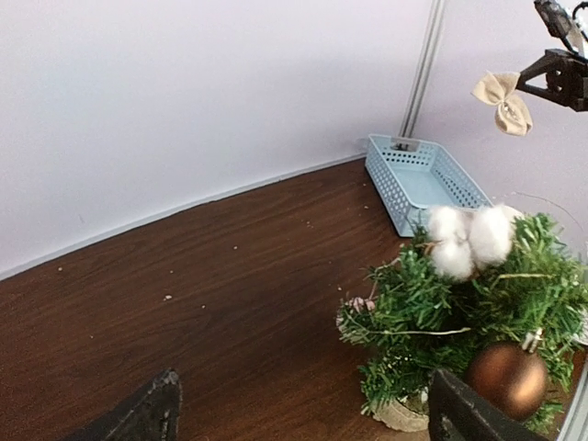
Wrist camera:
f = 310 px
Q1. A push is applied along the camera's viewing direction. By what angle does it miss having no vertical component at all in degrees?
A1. 40

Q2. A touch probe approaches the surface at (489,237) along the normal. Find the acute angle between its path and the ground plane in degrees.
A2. 35

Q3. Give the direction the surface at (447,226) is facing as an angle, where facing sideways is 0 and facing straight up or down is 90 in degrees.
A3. 54

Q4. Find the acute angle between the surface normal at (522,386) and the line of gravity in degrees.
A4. 29

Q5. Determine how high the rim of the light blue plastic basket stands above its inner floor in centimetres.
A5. 8.0

